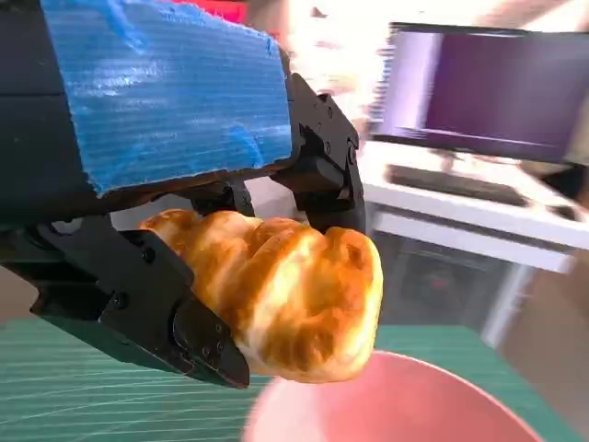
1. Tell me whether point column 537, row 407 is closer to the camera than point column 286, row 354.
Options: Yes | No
No
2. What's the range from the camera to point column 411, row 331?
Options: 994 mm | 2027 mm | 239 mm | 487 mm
487 mm
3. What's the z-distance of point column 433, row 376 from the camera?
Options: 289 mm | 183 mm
289 mm
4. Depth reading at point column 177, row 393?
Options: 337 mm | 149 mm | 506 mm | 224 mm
337 mm
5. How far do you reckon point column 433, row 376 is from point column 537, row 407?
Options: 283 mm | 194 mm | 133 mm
194 mm
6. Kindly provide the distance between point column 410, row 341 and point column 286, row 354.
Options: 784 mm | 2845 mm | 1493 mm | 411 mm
411 mm
